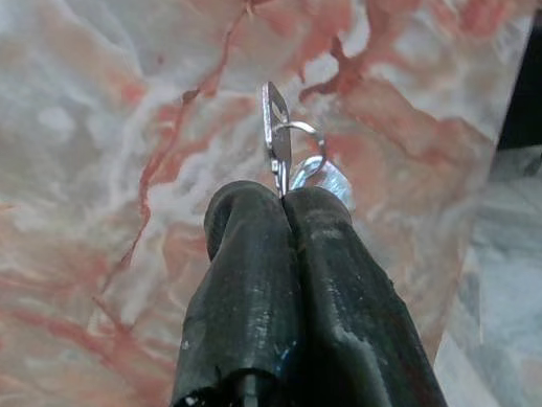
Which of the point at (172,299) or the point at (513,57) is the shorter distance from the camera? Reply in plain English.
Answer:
Out of the point at (172,299) and the point at (513,57), closest to the camera is the point at (513,57).
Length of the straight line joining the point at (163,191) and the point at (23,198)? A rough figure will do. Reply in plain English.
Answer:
The straight-line distance between the point at (163,191) and the point at (23,198) is 11 cm.
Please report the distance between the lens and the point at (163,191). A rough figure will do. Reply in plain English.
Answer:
The scene depth at the point at (163,191) is 34 cm.
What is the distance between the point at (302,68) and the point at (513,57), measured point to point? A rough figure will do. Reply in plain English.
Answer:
The straight-line distance between the point at (302,68) and the point at (513,57) is 17 cm.
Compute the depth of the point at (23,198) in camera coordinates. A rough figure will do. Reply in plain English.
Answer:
In this image, the depth of the point at (23,198) is roughly 32 cm.
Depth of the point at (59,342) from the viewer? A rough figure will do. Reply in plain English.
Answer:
Relative to the camera, the point at (59,342) sits at a depth of 42 cm.
